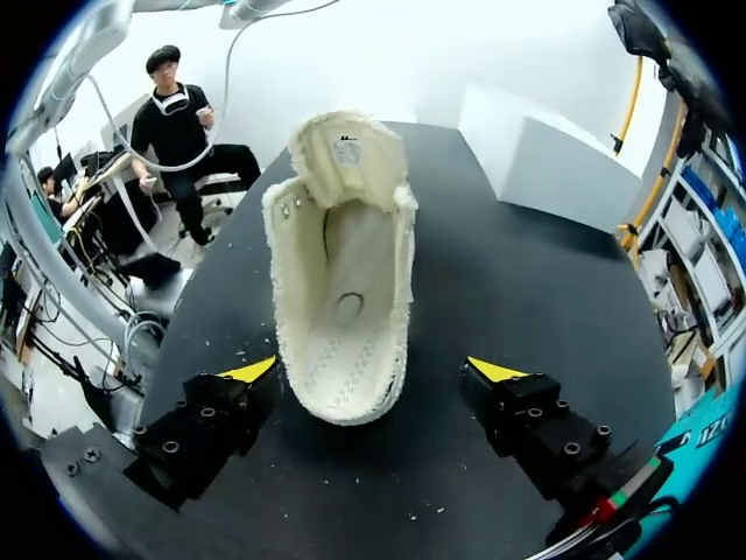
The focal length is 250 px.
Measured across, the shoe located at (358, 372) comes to 8.3 cm.
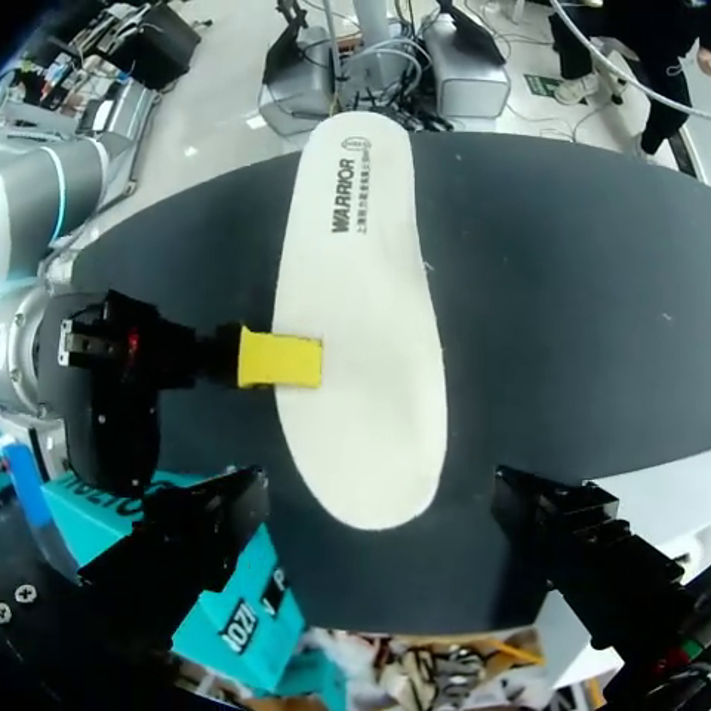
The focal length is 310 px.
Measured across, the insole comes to 7.9 cm.
